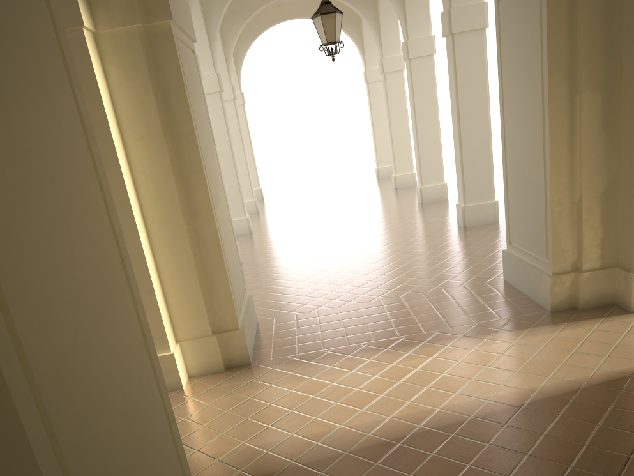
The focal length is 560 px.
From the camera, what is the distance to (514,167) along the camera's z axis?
7.11m

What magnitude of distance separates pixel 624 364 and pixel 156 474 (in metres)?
4.22

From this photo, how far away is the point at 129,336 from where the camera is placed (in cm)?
267

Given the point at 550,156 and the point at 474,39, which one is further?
the point at 474,39

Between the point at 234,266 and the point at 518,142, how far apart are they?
3706 millimetres

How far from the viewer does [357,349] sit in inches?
245

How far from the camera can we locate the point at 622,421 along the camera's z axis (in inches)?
159

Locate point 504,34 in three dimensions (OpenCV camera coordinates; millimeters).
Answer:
(2186, -2338, 6942)

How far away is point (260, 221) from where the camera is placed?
1700 cm

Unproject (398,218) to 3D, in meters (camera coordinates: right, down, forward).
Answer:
(1.95, -0.45, 13.70)

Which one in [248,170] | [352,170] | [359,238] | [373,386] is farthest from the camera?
[352,170]

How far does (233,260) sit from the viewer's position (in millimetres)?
6912

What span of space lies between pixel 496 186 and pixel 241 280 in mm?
10854

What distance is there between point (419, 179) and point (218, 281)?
10141 mm

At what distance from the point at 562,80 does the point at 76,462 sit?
578 cm

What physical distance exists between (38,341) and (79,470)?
482 mm

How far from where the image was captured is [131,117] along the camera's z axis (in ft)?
18.8

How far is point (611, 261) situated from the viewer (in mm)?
6235

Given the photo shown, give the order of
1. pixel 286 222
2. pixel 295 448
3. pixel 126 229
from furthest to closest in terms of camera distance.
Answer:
pixel 286 222
pixel 126 229
pixel 295 448

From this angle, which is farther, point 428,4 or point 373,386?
point 428,4

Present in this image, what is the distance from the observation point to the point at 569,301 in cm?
635

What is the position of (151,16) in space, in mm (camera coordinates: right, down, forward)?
(-1550, -2049, 5637)
